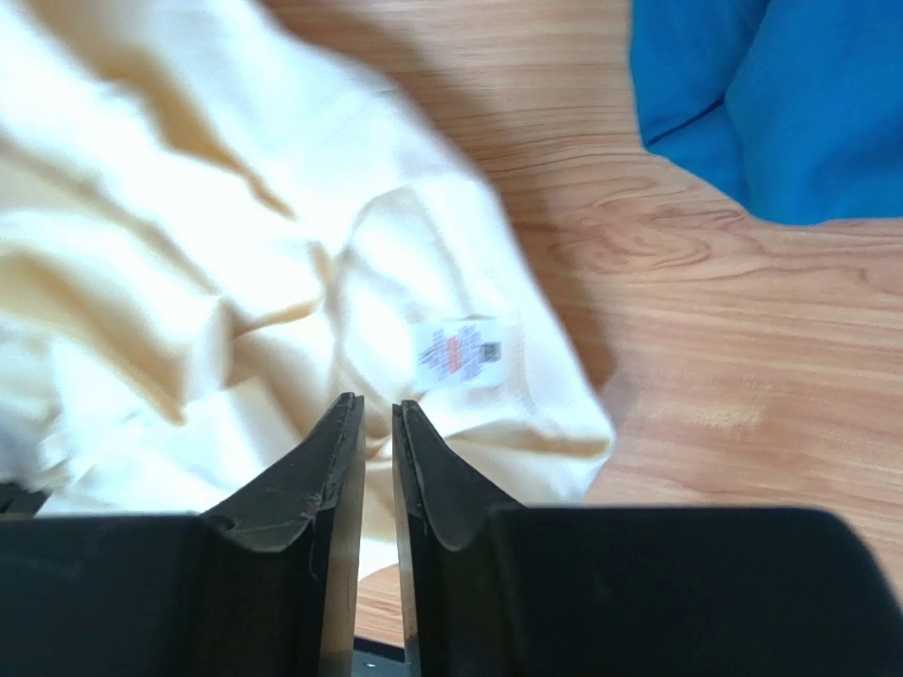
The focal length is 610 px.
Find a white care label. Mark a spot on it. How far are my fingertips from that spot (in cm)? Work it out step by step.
Where the fingertips would meet: at (374, 406), depth: about 14.9 cm
White care label: at (457, 346), depth: about 21.8 cm
Forward = object depth - fingertip depth = 21.8 - 14.9 = 6.9 cm
Right of the fingertips: about 3.0 cm
Down from the fingertips: about -1.4 cm
Total distance = sqrt(forward^2 + right^2 + down^2) = sqrt(6.9^2 + 3.0^2 + (-1.4)^2) = 7.7 cm
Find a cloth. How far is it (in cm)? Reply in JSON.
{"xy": [813, 100], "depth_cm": 11.7}
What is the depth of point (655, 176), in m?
0.173
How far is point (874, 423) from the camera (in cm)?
20.5
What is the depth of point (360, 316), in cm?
22.3
